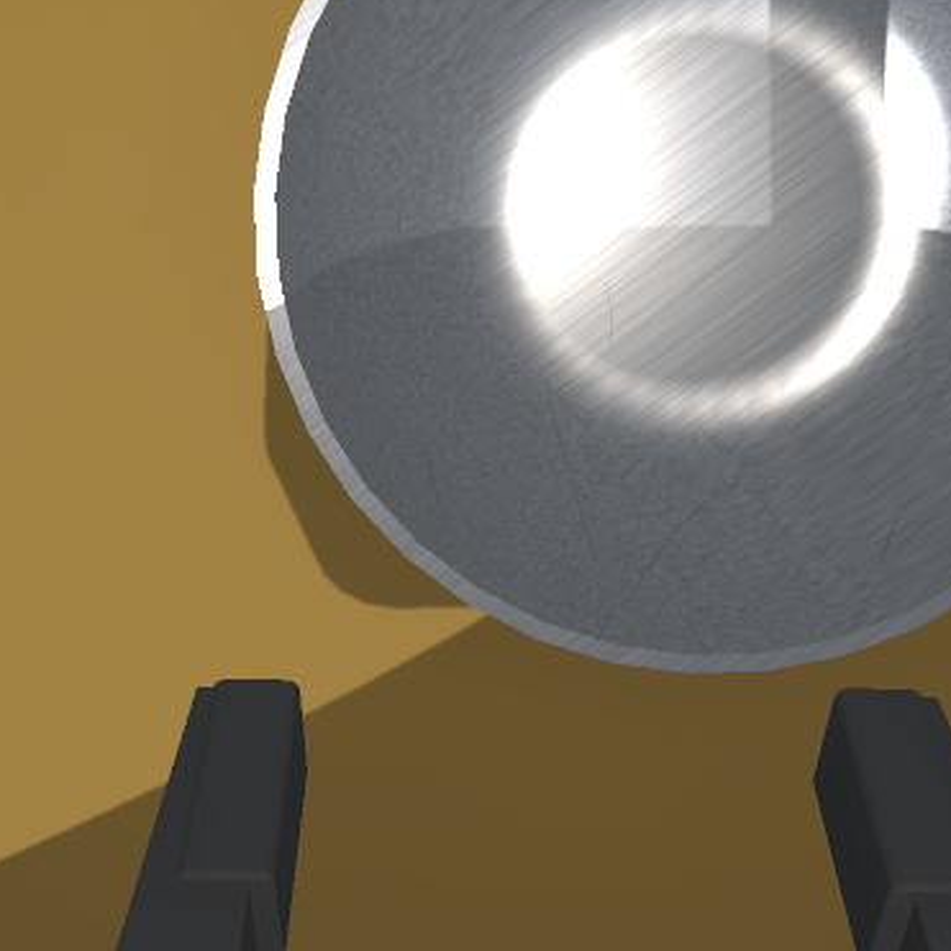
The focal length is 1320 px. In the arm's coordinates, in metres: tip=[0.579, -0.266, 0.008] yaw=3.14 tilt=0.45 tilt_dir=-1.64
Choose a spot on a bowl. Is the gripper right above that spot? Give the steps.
Bowl: pixel (729, 196)
Going straight down, the gripper lands at: (498, 467)
Error right in the picture ≈ 0.039 m
Error up in the picture ≈ 0.045 m
Picture right, in the arm's axes = (cos(yaw), sin(yaw)) = (cos(3.14), sin(3.14)) = (-1.000, 0.002)
Picture up, in the arm's axes = (-sin(yaw), cos(yaw)) = (-0.002, -1.000)
Move = error right × picture right + error up × picture up = 0.039 × (-1.000, 0.002) + 0.045 × (-0.002, -1.000) = (-0.039, -0.045) m
Goal = tip + move = (0.579, -0.266) + (-0.039, -0.045) = (0.540, -0.311) m
Distance to move = √((-0.039)² + (-0.045)²) = 0.060 m
Lined up (within 0.02 m)? 0.060 ≥ 0.02, so no
